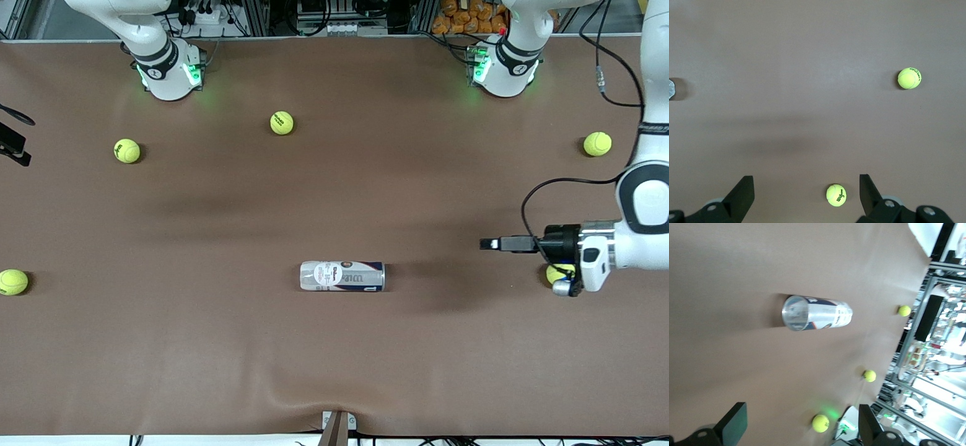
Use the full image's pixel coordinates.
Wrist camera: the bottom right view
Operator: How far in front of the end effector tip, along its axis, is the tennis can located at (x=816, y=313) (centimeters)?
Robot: Roughly 25.7 centimeters ahead of the tips.
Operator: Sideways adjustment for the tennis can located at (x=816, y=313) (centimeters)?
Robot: Probably 1.2 centimeters to the right.
